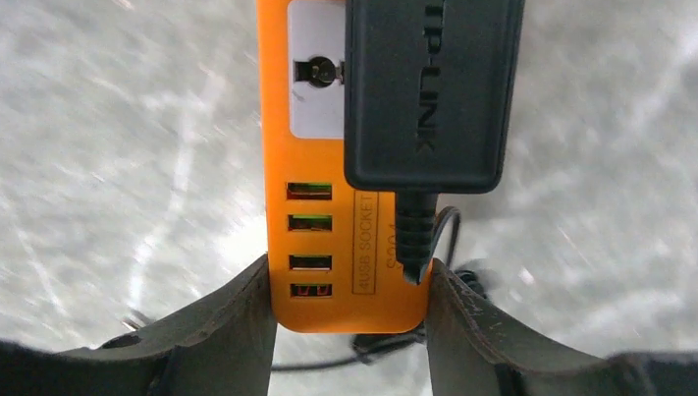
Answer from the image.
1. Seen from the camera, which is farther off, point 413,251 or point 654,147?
point 654,147
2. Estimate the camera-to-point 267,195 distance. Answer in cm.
11.6
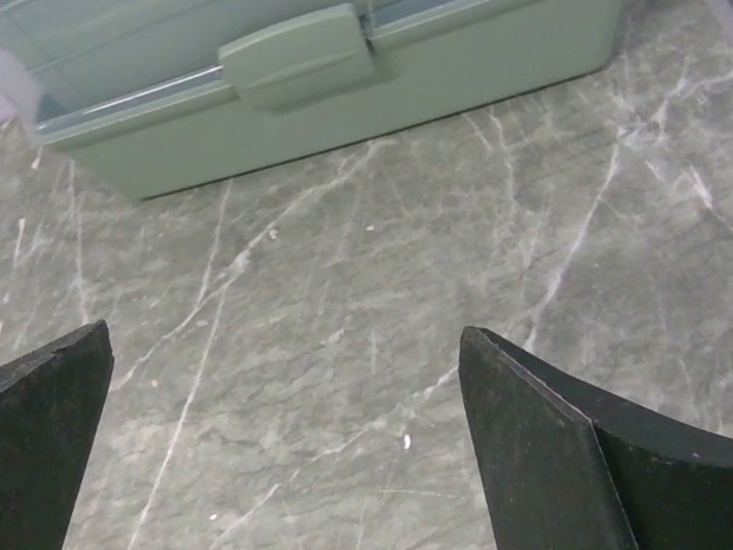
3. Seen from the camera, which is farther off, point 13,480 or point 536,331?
point 536,331
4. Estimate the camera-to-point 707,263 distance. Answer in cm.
36.2
